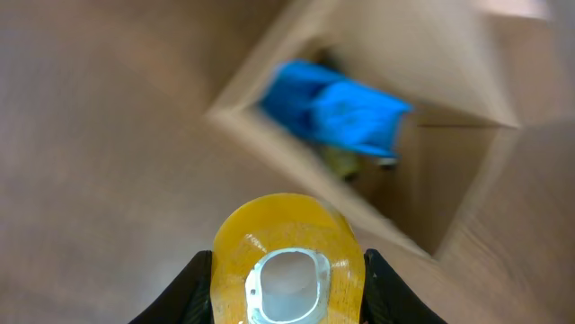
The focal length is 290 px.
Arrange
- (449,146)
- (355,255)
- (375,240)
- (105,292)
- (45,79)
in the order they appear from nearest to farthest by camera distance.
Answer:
(355,255) → (45,79) → (105,292) → (449,146) → (375,240)

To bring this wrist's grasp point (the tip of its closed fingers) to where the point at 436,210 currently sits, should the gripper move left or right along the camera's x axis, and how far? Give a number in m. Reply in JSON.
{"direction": "right", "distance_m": 0.131}

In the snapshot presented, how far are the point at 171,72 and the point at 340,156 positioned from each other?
6.30 inches

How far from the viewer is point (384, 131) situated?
9.92 inches

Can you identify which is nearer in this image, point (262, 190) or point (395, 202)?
point (262, 190)

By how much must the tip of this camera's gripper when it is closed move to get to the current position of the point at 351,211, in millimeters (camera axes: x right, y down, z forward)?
(66, 16, 204)

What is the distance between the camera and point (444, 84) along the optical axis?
0.809 ft

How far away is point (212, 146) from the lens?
23.5cm

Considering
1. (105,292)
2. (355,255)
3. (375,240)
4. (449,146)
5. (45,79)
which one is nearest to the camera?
(355,255)

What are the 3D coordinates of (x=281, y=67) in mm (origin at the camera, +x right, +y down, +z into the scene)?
(-5, -71, 216)

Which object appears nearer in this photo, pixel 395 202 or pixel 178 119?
pixel 178 119

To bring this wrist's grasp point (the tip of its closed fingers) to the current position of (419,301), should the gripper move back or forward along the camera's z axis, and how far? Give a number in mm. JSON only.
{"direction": "back", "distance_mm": 33}

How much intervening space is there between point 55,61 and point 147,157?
0.271ft

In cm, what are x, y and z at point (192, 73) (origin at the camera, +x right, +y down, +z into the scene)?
(-7.2, -6.8, 22.1)

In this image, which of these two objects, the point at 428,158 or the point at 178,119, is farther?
the point at 428,158

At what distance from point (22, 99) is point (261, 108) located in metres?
0.155

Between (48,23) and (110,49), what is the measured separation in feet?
0.115

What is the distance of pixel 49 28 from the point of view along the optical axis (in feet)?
0.600

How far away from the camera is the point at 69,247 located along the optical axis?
8.06 inches

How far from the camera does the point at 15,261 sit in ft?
0.635

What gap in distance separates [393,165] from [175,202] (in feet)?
0.721

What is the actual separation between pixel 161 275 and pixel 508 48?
0.469m

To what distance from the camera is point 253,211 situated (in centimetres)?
9.0

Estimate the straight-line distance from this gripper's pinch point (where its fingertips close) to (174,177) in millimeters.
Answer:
159

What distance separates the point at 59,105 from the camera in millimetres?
191

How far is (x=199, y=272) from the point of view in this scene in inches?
3.05

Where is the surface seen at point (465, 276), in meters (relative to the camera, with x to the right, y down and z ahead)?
(0.247, 0.158, 0.401)
